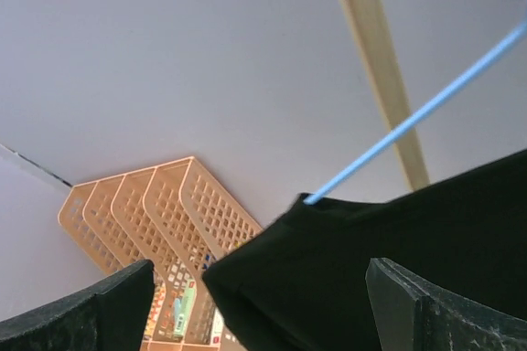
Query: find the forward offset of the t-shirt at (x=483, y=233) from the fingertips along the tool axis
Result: Approximately 1.7 inches.
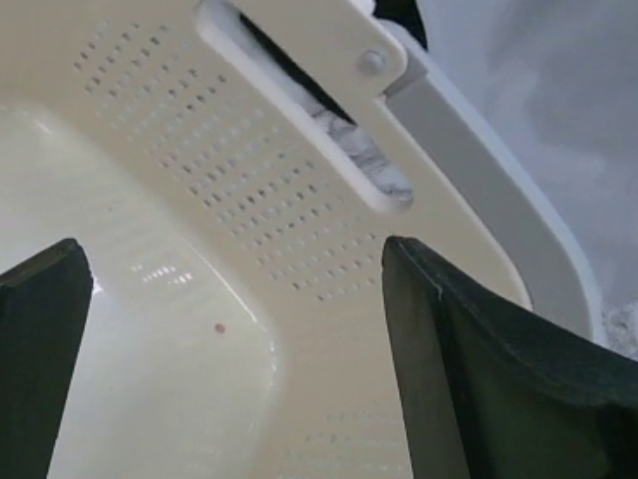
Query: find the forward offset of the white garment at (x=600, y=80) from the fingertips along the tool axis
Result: Approximately 10.9 inches.
